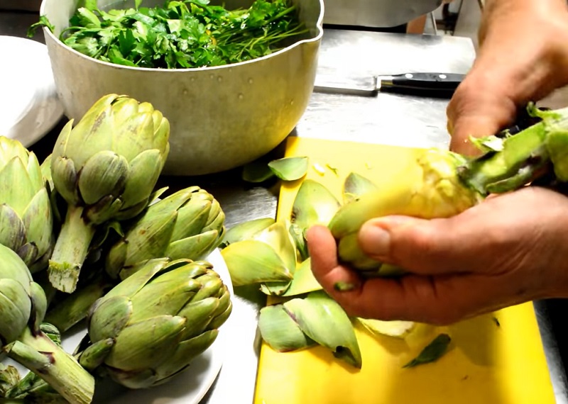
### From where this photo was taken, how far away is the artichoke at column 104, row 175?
67 cm

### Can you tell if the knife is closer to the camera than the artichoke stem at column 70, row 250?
no

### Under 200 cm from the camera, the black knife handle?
yes

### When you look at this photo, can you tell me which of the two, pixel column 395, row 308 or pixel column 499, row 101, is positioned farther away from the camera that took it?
pixel column 499, row 101

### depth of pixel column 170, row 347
64 cm

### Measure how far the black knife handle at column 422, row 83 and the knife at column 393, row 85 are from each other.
4 cm

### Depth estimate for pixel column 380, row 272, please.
65 cm

